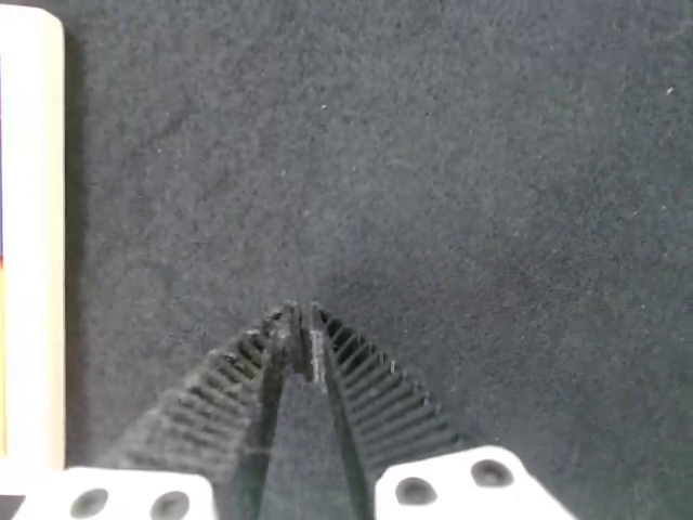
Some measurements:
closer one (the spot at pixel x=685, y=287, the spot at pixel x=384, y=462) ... The spot at pixel x=384, y=462
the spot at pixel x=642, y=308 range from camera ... 137 millimetres
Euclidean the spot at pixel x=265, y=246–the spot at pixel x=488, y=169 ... 63 millimetres
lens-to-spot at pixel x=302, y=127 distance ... 129 millimetres
